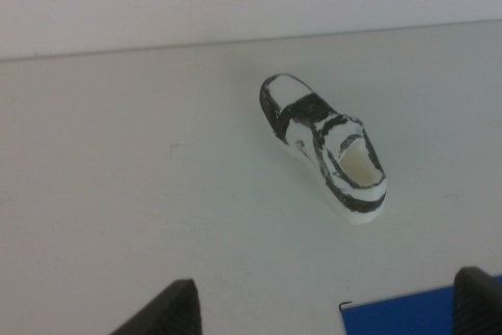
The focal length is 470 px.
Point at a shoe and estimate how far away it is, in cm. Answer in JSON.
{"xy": [322, 135], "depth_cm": 39.2}
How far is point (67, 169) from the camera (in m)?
0.421
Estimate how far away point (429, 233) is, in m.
0.440
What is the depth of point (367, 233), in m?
0.433
